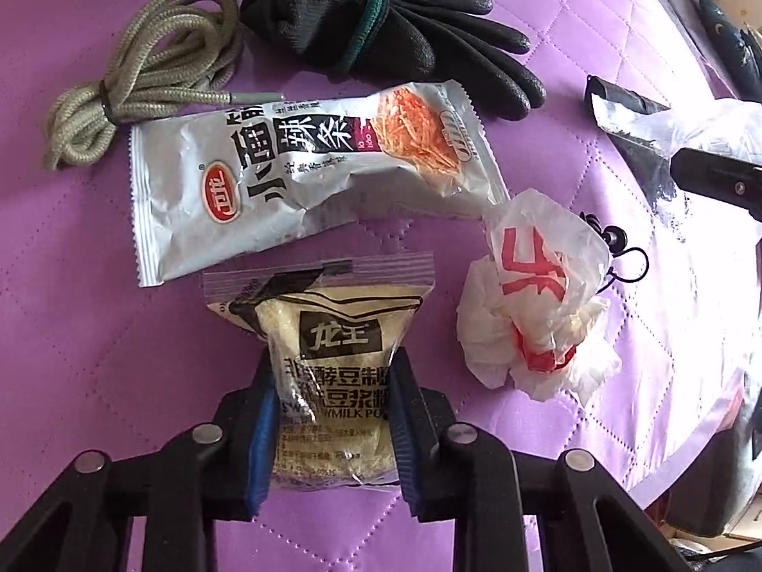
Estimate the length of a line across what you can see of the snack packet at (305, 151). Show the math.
Real span ≈ 4.7 cm
Edge pixels: (295, 102), (321, 230)
Apparent span = sqrt((321 - 295)^2 + (230 - 102)^2) = 131 px
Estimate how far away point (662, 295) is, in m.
0.17
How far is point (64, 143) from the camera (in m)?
0.11
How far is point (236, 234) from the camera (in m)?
0.13
